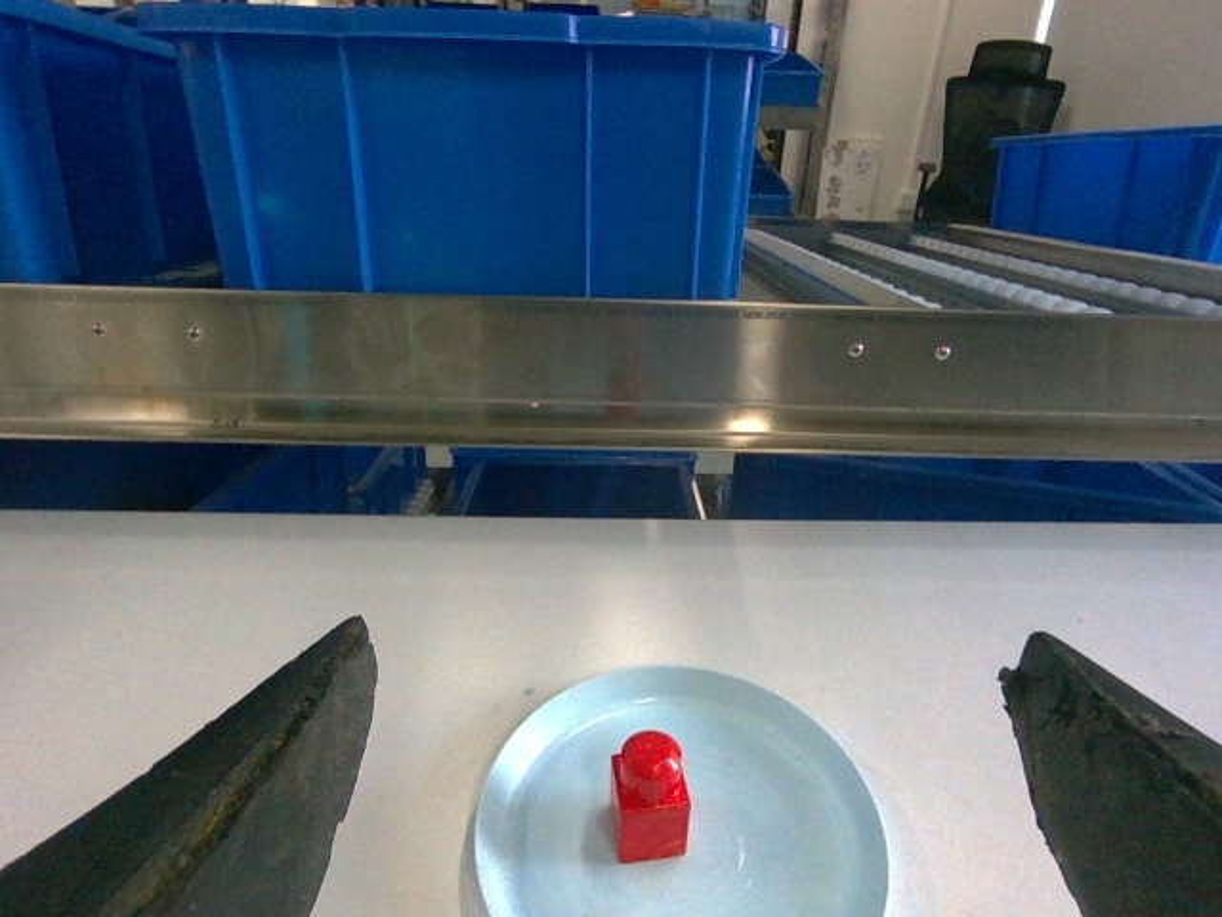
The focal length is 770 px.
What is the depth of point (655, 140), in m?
0.438
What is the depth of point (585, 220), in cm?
45.4
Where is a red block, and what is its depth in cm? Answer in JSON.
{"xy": [653, 797], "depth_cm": 32.6}
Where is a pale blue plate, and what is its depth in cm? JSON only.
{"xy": [800, 822], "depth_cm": 35.7}
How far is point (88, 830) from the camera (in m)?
0.064
